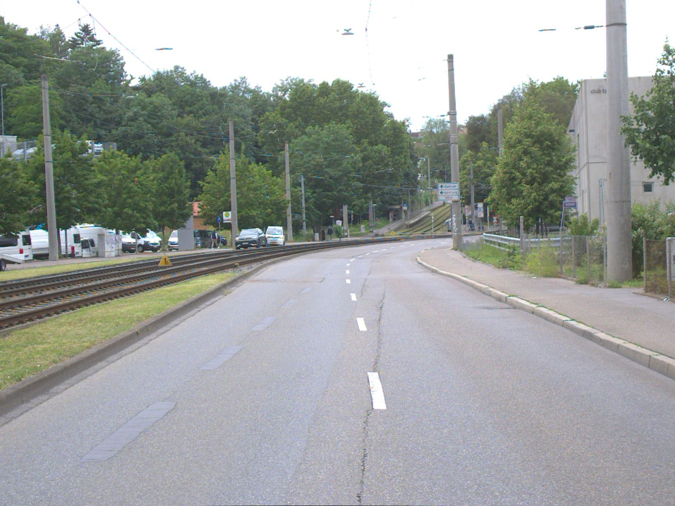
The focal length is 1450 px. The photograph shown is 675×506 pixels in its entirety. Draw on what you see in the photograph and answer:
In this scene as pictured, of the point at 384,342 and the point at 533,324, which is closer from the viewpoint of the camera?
the point at 384,342

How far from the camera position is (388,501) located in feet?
26.3

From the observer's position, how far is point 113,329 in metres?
20.0

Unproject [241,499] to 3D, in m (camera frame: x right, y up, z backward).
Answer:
(-0.55, -1.39, -8.19)

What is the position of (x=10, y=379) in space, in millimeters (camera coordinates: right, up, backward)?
(-2974, -1145, -13110)

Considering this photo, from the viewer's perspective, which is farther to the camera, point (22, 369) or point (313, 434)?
point (22, 369)

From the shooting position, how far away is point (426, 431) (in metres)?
10.8

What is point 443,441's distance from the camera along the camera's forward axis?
10340 millimetres

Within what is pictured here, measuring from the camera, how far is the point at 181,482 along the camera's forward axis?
8.69m

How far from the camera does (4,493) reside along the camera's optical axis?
8.28m

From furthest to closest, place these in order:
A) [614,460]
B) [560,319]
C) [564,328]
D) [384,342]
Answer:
[560,319], [564,328], [384,342], [614,460]

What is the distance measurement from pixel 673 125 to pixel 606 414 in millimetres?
21347

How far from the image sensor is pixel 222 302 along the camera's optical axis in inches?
1132

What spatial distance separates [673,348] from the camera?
16561 mm

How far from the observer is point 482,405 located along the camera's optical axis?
40.2 ft

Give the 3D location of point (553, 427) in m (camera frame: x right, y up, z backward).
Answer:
(1.64, -1.32, -11.05)

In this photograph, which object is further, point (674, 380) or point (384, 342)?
point (384, 342)

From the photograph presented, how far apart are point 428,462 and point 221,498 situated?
1891 mm

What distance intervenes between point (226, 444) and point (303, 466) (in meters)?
0.98

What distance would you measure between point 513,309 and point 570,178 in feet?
108

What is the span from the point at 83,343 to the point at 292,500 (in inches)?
399

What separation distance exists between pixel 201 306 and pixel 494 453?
54.0 feet

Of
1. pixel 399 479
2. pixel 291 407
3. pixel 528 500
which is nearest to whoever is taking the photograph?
pixel 528 500
